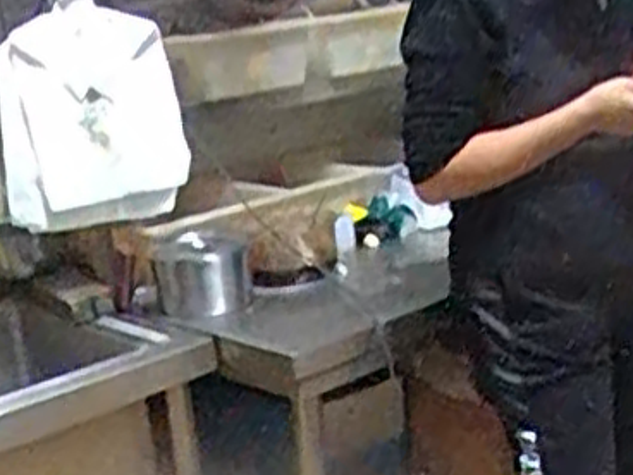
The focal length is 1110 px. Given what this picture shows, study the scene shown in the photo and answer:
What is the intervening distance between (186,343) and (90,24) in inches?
19.49

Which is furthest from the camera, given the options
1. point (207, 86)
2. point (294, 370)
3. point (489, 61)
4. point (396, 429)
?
point (396, 429)

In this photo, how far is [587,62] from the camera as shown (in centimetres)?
151.7

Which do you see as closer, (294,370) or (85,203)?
(294,370)

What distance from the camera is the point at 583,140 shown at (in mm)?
1595

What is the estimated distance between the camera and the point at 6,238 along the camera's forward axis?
1855mm

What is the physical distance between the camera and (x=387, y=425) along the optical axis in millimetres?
2066

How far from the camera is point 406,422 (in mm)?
2067

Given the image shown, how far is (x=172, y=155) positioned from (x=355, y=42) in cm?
51.8

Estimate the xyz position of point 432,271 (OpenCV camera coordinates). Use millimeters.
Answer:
(200, 59, 1922)

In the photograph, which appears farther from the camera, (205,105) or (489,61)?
(205,105)

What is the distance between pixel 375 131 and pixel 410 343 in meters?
0.384

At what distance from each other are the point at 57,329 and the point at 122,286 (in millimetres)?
146

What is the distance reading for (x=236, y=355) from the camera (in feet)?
5.180

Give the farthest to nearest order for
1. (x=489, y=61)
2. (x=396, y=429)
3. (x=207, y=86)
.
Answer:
(x=396, y=429) → (x=207, y=86) → (x=489, y=61)

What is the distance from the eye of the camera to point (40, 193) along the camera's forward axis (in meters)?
1.693

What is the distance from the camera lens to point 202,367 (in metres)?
1.629

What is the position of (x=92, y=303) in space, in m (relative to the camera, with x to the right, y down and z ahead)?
(-0.358, 0.106, 1.751)

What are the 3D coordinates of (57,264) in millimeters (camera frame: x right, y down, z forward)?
(-422, 43, 1792)

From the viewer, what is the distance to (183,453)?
1.686 metres

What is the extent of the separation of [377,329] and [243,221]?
13.64 inches

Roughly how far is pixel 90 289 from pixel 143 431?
0.791 feet

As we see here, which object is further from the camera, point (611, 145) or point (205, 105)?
point (205, 105)
